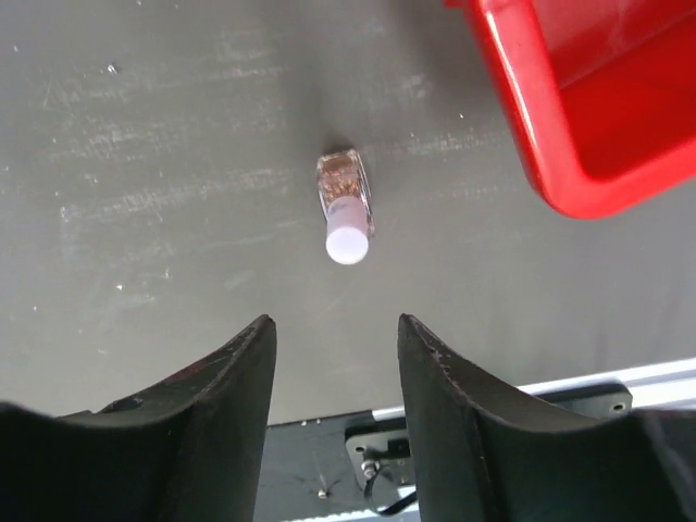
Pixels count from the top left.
- the spot at pixel 245,54 observed depth (mm): 181
- the spot at pixel 375,168 camera distance (mm): 208
- d_depth(the spot at pixel 621,350, the spot at pixel 437,434) (mm): 189
- the spot at pixel 386,438 observed depth (mm): 305
- the spot at pixel 204,325 depth (mm): 256
- the spot at pixel 236,219 range from camera (mm): 220
